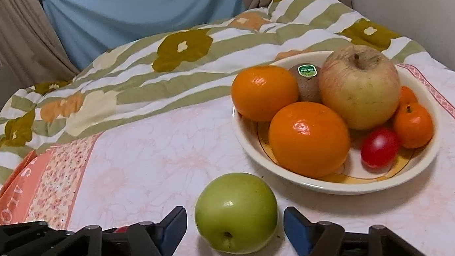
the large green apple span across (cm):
4.6
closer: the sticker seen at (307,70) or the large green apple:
large green apple
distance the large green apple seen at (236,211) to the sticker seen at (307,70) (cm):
16.8
